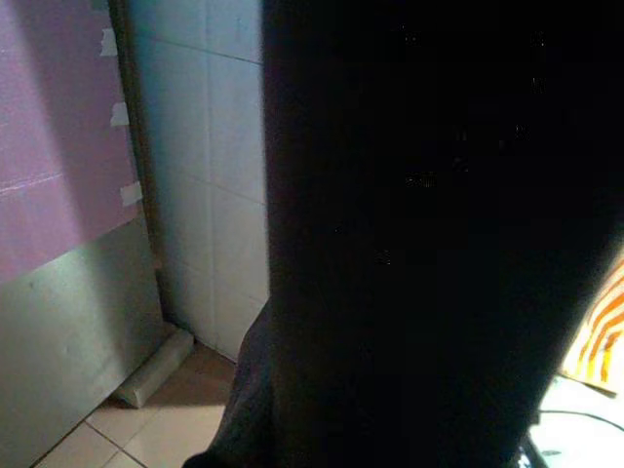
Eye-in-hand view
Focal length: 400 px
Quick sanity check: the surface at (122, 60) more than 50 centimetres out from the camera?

yes

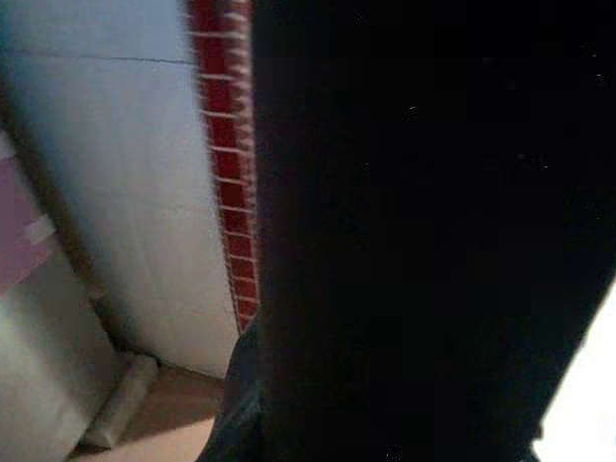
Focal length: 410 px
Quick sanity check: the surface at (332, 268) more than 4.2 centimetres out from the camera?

yes

